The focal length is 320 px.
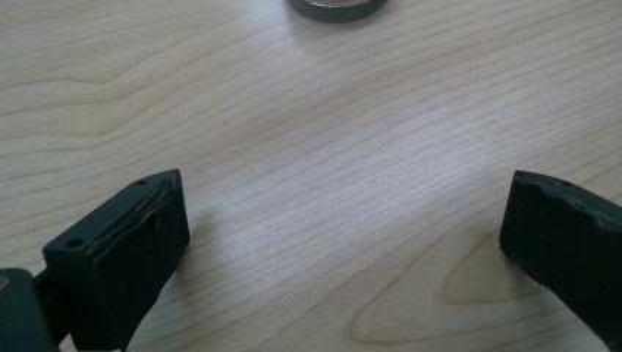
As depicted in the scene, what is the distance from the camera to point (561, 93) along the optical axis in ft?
0.385

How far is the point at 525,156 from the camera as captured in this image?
0.350ft

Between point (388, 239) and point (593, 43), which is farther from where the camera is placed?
point (593, 43)

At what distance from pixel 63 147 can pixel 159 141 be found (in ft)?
0.114

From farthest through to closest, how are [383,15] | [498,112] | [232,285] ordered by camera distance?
1. [383,15]
2. [498,112]
3. [232,285]

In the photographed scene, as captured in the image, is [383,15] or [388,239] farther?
[383,15]

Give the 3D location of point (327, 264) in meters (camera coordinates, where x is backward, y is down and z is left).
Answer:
(-0.094, 0.026, -0.005)

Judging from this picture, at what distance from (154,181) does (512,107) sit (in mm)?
120

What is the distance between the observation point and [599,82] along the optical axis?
119 mm

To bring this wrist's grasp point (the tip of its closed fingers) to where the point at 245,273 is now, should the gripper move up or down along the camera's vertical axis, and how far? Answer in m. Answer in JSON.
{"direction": "down", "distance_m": 0.027}

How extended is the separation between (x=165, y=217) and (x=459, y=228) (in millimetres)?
83

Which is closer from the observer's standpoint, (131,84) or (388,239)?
(388,239)

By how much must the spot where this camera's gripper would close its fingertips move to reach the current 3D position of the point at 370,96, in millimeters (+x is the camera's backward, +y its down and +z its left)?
(-7, -32, -12)

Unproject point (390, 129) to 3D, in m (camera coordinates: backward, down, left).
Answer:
(-0.113, -0.016, -0.028)

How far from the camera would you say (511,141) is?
0.109 m

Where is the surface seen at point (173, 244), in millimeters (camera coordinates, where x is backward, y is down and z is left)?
(-79, 17, 34)

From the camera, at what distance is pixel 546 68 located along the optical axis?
0.401 ft

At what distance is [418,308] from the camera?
0.289 feet

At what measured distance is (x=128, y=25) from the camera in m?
0.139

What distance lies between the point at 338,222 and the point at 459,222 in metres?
0.037

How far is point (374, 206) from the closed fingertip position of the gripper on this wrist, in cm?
1.7

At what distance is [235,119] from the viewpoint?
116 millimetres

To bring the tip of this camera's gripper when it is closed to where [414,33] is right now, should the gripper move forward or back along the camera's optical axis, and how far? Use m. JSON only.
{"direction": "forward", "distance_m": 0.021}

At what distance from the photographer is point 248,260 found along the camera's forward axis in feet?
0.312

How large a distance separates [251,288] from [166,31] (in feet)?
0.375

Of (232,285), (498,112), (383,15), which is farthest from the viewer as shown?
(383,15)

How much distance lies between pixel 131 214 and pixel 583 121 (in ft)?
0.473
